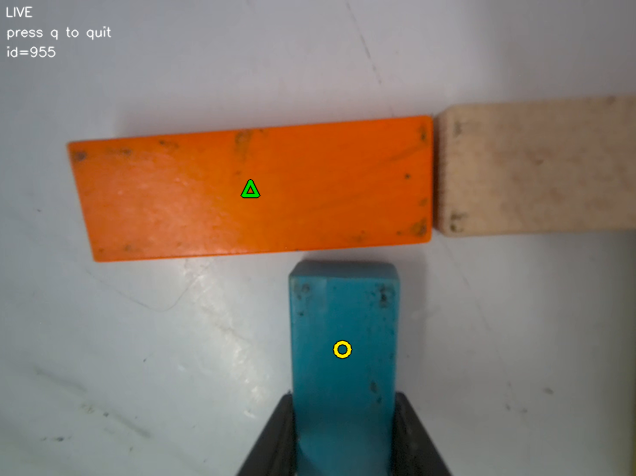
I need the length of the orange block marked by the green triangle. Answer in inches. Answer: 3.4 inches.
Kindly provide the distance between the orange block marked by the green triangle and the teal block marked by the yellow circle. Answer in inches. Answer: 1.7 inches.
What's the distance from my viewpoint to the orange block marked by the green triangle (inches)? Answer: 2.8 inches.
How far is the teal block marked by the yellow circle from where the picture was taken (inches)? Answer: 2.9 inches.
